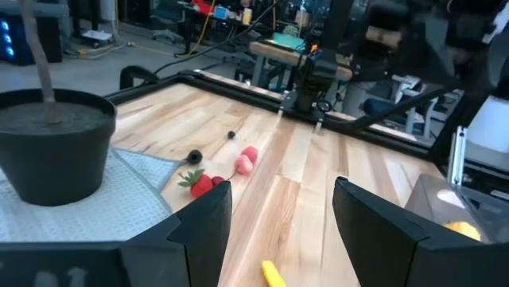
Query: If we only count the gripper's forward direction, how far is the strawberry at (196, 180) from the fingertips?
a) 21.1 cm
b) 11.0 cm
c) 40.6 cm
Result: a
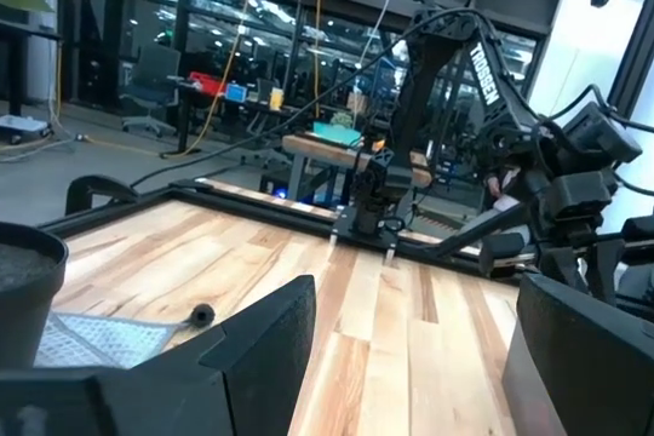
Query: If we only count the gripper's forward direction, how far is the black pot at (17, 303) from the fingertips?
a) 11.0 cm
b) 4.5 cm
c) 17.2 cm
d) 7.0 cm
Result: a
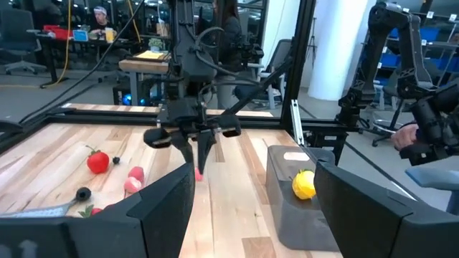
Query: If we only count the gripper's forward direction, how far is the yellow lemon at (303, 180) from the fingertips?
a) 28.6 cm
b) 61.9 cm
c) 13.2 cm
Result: a
